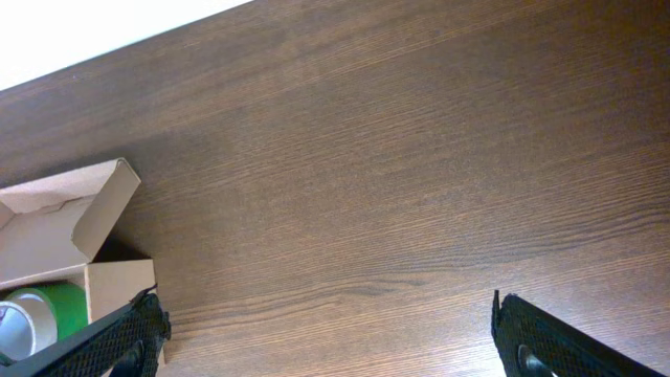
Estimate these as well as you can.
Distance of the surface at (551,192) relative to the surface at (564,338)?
15 inches
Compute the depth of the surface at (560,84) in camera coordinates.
16 inches
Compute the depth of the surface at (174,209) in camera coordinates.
18 inches
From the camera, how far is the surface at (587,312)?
14 inches
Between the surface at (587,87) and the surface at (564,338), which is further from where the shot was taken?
the surface at (587,87)
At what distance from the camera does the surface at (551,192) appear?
15 inches
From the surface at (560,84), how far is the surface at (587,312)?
10 inches
